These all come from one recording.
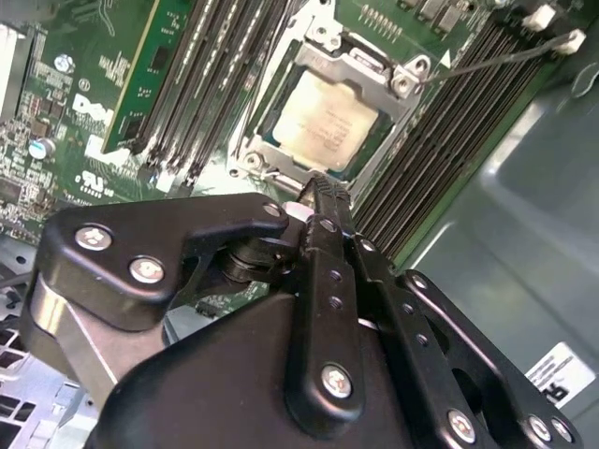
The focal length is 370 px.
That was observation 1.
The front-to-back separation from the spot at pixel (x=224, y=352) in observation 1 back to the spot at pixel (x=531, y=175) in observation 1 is 0.113 meters.
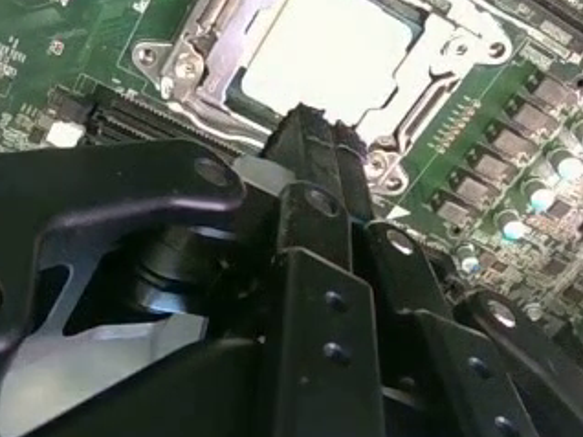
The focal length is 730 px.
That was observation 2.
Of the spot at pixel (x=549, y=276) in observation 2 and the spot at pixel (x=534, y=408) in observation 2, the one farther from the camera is the spot at pixel (x=549, y=276) in observation 2.
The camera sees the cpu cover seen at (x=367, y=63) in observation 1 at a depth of 0.176 meters.
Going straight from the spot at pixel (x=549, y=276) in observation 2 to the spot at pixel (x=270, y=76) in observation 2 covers 0.137 meters.
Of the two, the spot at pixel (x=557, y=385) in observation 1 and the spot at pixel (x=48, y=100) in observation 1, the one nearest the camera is the spot at pixel (x=557, y=385) in observation 1.
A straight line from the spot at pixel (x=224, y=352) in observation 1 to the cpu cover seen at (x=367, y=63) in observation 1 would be 0.156 meters long.
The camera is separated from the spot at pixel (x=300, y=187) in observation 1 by 0.201 meters.
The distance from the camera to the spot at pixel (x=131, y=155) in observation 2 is 0.103 meters.
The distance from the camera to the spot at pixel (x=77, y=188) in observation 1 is 0.200 meters.
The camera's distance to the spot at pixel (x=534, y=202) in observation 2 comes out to 0.251 meters.
